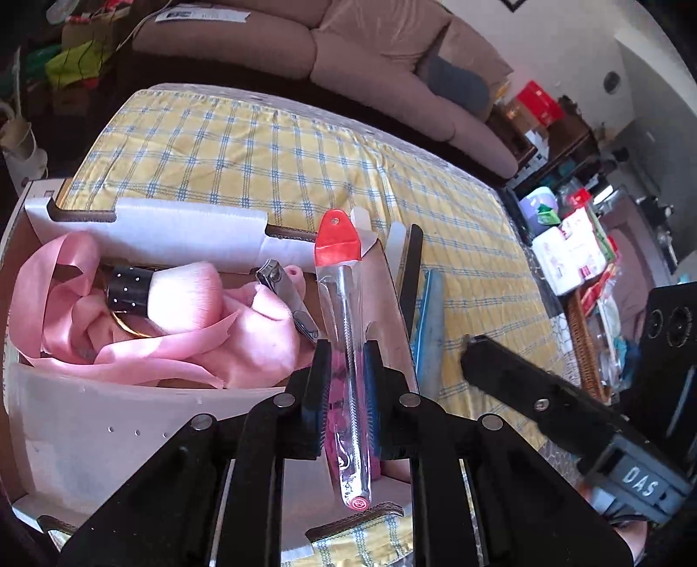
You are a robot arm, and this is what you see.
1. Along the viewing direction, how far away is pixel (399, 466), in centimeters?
14.2 cm from the camera.
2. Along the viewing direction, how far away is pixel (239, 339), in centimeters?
13.7 cm from the camera.
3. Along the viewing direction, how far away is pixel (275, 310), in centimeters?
13.7 cm from the camera.
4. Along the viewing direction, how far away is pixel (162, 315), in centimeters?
11.2 cm from the camera.
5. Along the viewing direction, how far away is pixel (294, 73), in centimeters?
62.9 cm from the camera.
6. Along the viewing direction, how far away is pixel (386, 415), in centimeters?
7.6 cm from the camera.
